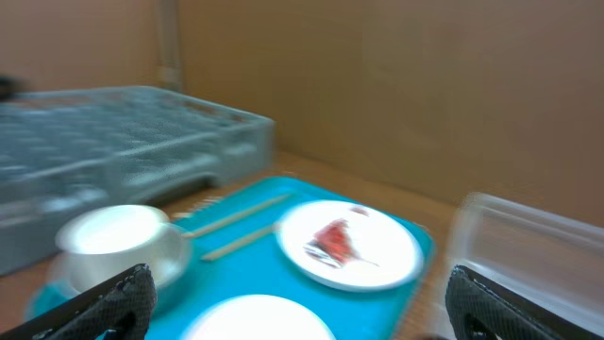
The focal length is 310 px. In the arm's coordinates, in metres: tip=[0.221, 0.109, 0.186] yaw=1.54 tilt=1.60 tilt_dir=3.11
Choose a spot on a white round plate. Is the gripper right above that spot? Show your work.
White round plate: pixel (250, 316)
Where the gripper would land: below the picture
Gap right in the picture ≈ -0.027 m
Gap up in the picture ≈ 0.124 m
Picture right, in the arm's axes = (cos(yaw), sin(yaw)) = (cos(1.54), sin(1.54)) = (0.031, 1.000)
Picture up, in the arm's axes = (-sin(yaw), cos(yaw)) = (-1.000, 0.031)
Move = gap right × picture right + gap up × picture up = -0.027 × (0.031, 1.000) + 0.124 × (-1.000, 0.031) = (-0.125, -0.023) m
New position = tip + move = (0.221, 0.109) + (-0.125, -0.023) = (0.096, 0.086) m
Distance to move = √((-0.125)² + (-0.023)²) = 0.127 m
Lined up (within 0.02 m)? 0.127 ≥ 0.02, so no
